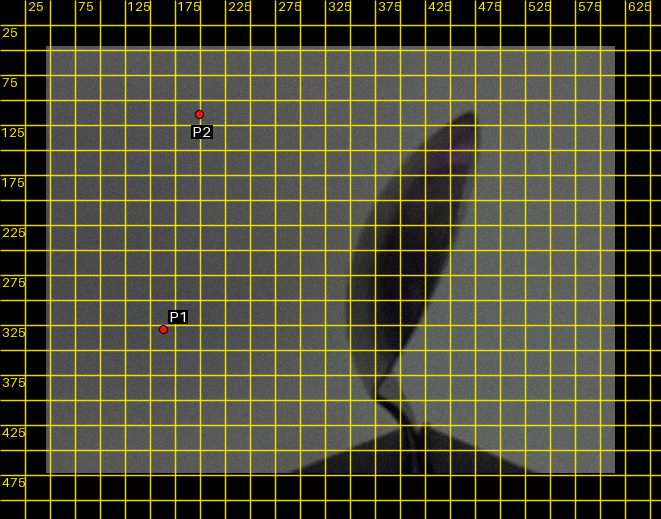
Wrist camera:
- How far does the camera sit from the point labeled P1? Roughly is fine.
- 0.24 m
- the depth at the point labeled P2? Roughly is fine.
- 0.27 m
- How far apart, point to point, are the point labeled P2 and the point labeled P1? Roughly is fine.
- 0.10 m
